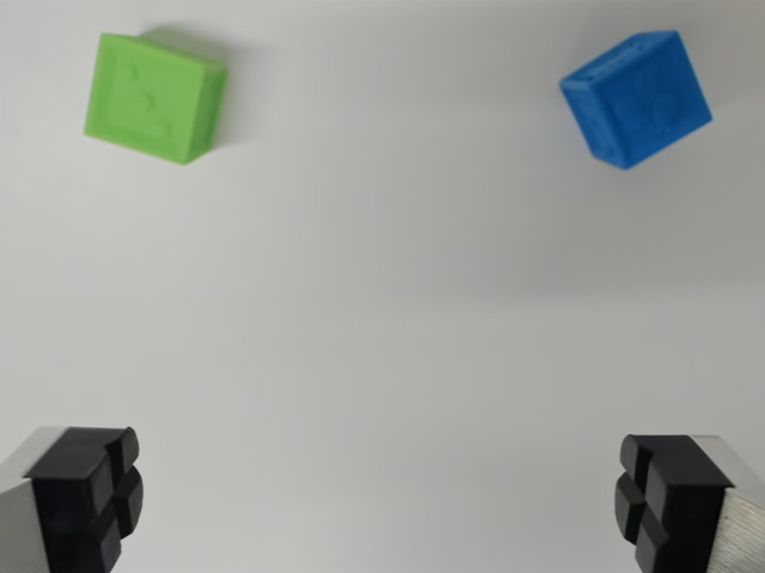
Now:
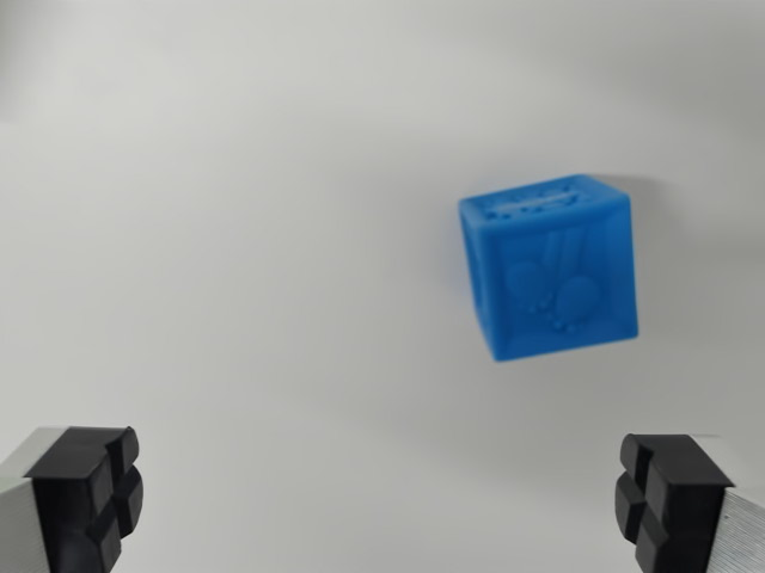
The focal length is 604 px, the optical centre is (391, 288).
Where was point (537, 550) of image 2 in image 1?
[687, 314]
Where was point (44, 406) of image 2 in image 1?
[331, 318]
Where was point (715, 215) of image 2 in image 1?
[737, 28]
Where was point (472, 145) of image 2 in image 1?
[557, 41]
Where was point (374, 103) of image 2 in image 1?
[485, 38]
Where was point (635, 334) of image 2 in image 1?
[710, 119]
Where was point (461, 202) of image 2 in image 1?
[561, 81]
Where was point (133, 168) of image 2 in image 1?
[346, 140]
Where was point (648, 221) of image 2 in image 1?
[693, 49]
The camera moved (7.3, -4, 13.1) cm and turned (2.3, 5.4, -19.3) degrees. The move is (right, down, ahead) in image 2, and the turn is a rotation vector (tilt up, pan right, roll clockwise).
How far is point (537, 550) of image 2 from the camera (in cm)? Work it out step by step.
Same point in image 1: (687, 314)
Lens distortion: small
With the camera's turn undone = (687, 314) rotated by (-2.3, -5.4, 19.3) degrees = (594, 420)
Parallax in y = 420 - 550 = -130 px
Pixels from centre = 420 - 288 = 132 px
Depth = (focal length * move down - pixels from centre * move ahead) / parallax = (604 * (-4) - 132 * 13.1) / (-130) = (-2416 - 1729.2) / (-130) = -4145.2 / (-130) = 31.9 cm
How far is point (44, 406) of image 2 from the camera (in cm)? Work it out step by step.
Same point in image 1: (331, 318)
Lens distortion: small
With the camera's turn undone = (331, 318) rotated by (-2.3, -5.4, 19.3) degrees = (263, 311)
Parallax in x = 263 - 44 = 219 px
Pixels from centre = 263 - 391 = -128 px
Depth = (focal length * move right - pixels from centre * move ahead) / parallax = (604 * 7.3 - (-128) * 13.1) / 219 = (4409.2 - (-1676.8)) / 219 = 6086 / 219 = 27.8 cm
